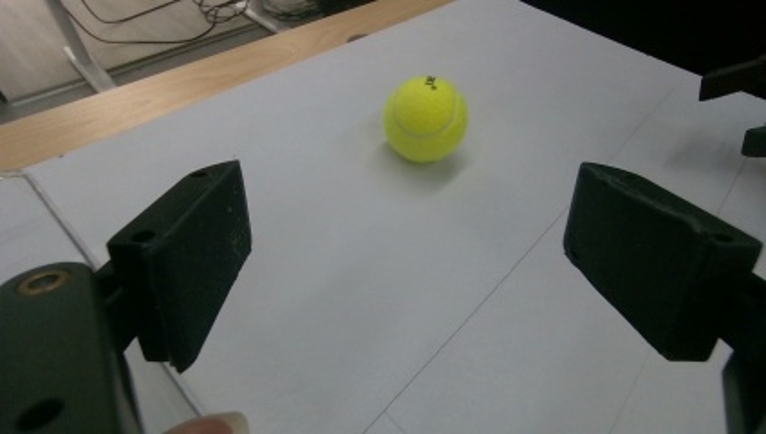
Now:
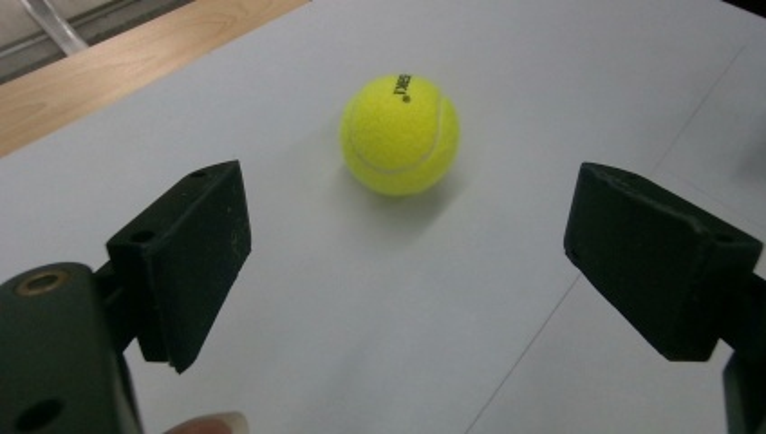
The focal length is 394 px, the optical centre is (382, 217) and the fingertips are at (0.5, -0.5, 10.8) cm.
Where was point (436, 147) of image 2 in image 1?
[453, 120]
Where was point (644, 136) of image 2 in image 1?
[603, 138]
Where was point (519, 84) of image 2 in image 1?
[509, 102]
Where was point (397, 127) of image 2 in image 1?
[427, 105]
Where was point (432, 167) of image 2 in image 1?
[450, 135]
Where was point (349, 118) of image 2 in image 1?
[393, 101]
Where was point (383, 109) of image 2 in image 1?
[418, 93]
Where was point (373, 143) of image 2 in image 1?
[410, 116]
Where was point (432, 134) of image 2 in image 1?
[451, 111]
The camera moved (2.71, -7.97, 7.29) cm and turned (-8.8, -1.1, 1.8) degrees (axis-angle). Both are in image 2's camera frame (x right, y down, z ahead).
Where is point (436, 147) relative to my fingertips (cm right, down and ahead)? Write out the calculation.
In image 1: (453, 120)
Lens distortion: small
Corrected for the turn = (453, 120) rotated by (8.8, 1.1, -1.8) degrees = (461, 50)
Disparity in y = 50 - 147 = -97 px
Pixels from centre = 50 - 217 = -167 px
Depth = (focal length × move down - pixels from centre × move ahead) / disparity = (394 × (-7.97) - (-167) × 7.29) / (-97) = (-3140.18 - (-1217.43)) / (-97) = -1922.75 / (-97) = 19.8 cm
Right of the camera = (x - centre x) × depth / focal length = (436 - 382) × 19.8 / 394 = 2.7 cm
Down from the camera = (y - centre y) × depth / focal length = (147 - 217) × 19.8 / 394 = -3.5 cm
Offset = (right, down, depth) - fingertips = (2.7, -3.5, 19.8) - (0.5, -0.5, 10.8) = (2.2, -3.0, 9.0) cm
Would closing now pinch that exact spot? no
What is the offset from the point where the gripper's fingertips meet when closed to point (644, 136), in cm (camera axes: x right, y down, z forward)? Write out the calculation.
In image 1: (603, 138)
Lens distortion: small
Corrected for the turn = (603, 138) rotated by (8.8, 1.1, -1.8) degrees = (620, 64)
Disparity in y = 64 - 136 = -72 px
Pixels from centre = 64 - 217 = -153 px
Depth = (focal length × move down - pixels from centre × move ahead) / disparity = (394 × (-7.97) - (-153) × 7.29) / (-72) = (-3140.18 - (-1115.37)) / (-72) = -2024.81 / (-72) = 28.1 cm
Right of the camera ≈ 18.9 cm
Down from the camera ≈ -5.8 cm
Offset = (right, down, depth) - fingertips = (18.9, -5.8, 28.1) - (0.5, -0.5, 10.8) = (18.4, -5.3, 17.3) cm
Would closing now pinch that exact spot? no
